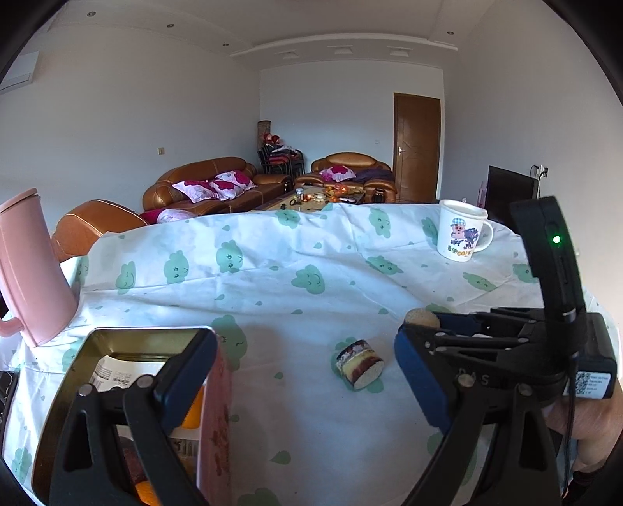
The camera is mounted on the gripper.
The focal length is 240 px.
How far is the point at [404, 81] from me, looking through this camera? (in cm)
About 305.1 centimeters
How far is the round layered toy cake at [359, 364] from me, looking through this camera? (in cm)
About 16.9 centimeters
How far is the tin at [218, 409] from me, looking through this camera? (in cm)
About 13.5 centimeters
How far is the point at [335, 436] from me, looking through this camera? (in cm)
About 14.1 centimeters
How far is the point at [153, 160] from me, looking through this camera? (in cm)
About 217.7 centimeters
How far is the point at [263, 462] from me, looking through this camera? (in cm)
About 12.2 centimeters
